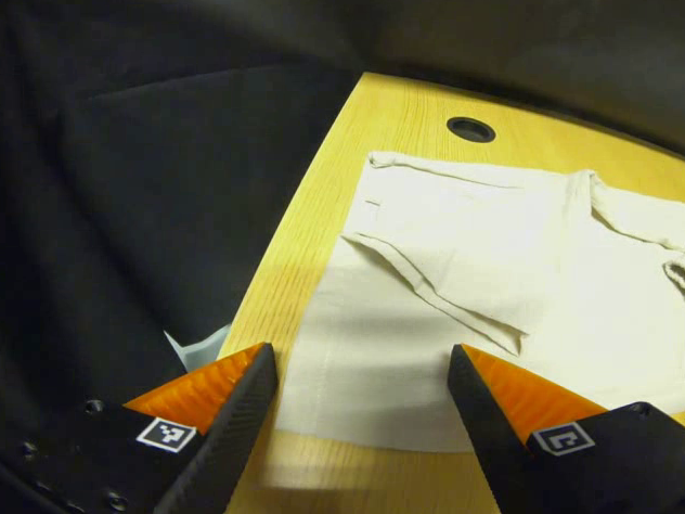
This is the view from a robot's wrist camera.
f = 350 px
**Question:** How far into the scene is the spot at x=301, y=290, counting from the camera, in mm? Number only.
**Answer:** 197

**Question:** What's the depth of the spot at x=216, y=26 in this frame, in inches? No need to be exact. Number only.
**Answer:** 12

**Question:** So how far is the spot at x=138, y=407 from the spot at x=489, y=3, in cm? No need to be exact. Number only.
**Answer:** 46

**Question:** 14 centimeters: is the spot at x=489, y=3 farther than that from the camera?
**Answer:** Yes.

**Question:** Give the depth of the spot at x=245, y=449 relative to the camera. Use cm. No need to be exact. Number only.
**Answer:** 10

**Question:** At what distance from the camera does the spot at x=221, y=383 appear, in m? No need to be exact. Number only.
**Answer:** 0.11

